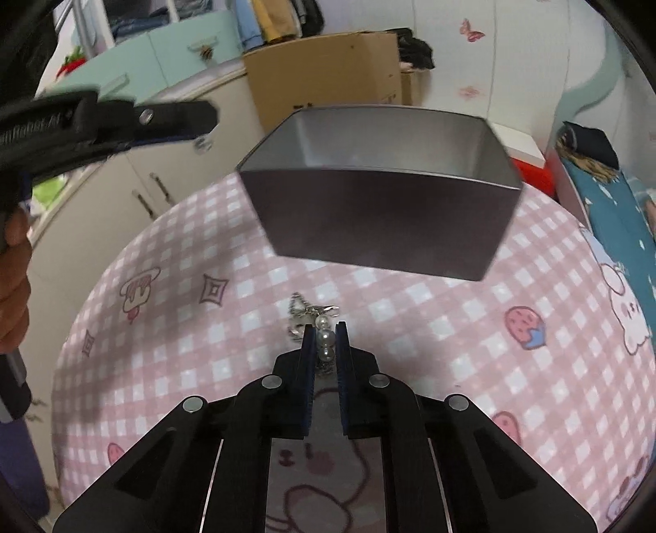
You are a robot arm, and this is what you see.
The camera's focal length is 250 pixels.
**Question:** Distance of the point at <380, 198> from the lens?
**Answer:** 109 millimeters.

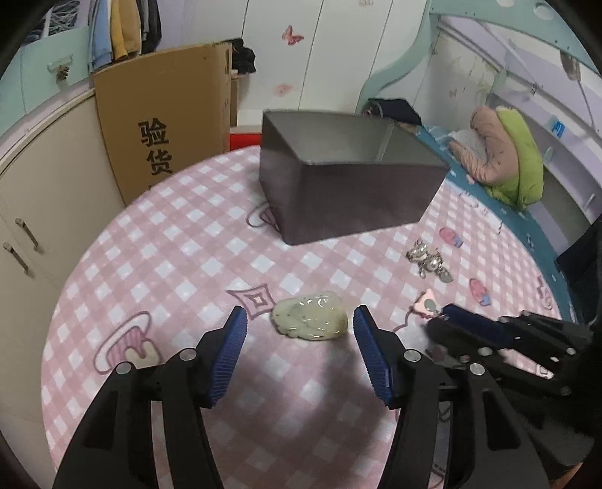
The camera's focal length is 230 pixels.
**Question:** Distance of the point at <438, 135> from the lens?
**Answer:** 1339 millimeters.

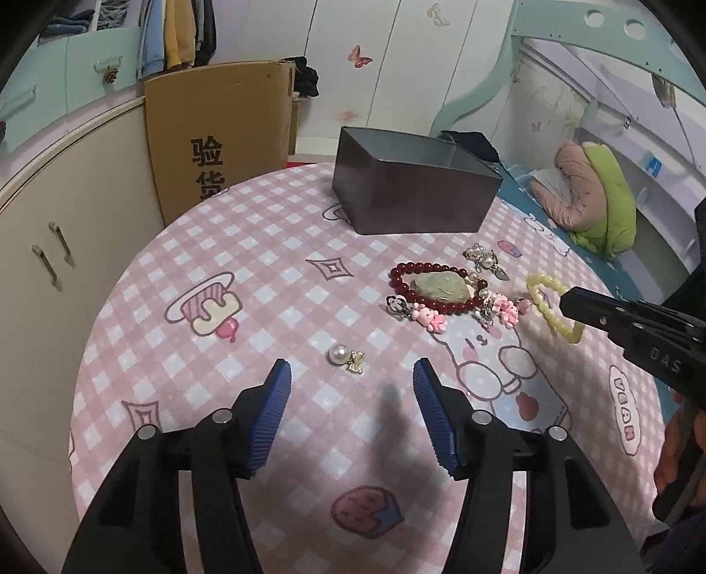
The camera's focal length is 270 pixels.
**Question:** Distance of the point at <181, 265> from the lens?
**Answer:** 173 millimeters.

